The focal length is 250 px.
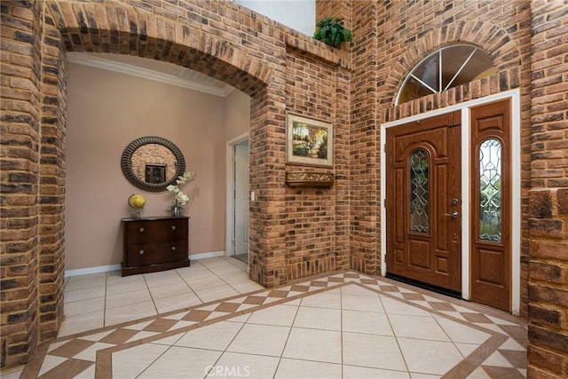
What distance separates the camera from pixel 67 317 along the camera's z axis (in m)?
2.37

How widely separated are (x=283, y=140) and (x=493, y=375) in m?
2.70

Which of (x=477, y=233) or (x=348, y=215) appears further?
(x=348, y=215)

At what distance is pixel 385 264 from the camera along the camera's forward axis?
3447mm

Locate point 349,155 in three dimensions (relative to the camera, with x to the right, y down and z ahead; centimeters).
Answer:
(99, -51, 380)

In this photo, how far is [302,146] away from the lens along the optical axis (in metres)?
3.33

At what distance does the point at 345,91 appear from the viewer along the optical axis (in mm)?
3773

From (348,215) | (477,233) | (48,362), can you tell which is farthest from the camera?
(348,215)

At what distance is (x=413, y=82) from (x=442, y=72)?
0.36 m

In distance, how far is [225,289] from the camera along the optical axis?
10.0 feet

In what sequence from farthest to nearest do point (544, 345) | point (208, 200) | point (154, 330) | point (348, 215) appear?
1. point (208, 200)
2. point (348, 215)
3. point (154, 330)
4. point (544, 345)

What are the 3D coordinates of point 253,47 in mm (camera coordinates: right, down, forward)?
(-355, -1647, 2920)

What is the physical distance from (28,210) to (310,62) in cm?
333

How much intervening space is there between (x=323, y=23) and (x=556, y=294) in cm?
373

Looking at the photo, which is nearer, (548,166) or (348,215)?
(548,166)

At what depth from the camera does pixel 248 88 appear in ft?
10.4

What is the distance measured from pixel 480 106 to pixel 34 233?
4076 millimetres

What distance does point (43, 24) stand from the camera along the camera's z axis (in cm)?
198

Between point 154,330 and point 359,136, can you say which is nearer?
point 154,330

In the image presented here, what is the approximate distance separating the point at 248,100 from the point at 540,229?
3995 mm

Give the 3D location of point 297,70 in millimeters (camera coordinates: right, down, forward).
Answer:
(183, -1584, 3352)

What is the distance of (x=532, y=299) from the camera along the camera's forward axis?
1.37m

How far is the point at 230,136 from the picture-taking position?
482 cm
